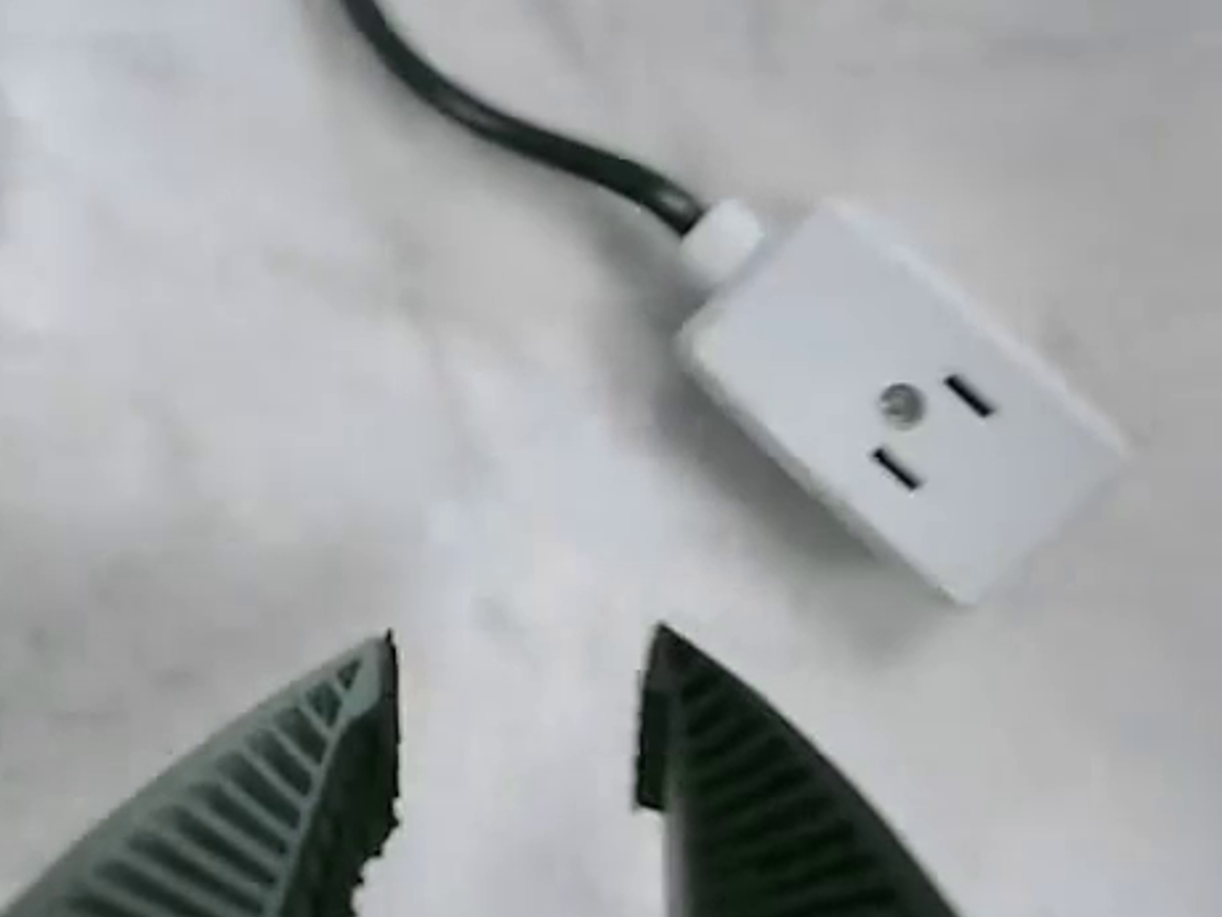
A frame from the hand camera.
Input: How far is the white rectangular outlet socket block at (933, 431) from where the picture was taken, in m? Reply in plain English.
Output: The white rectangular outlet socket block at (933, 431) appears at a camera distance of 0.154 metres.
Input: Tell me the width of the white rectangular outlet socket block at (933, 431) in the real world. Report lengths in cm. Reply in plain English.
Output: A grasp on the white rectangular outlet socket block at (933, 431) requires a jaw opening of about 3.0 centimetres.
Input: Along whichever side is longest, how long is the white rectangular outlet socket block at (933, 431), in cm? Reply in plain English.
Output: A ruler laid along the white rectangular outlet socket block at (933, 431) would read about 5.3 centimetres.
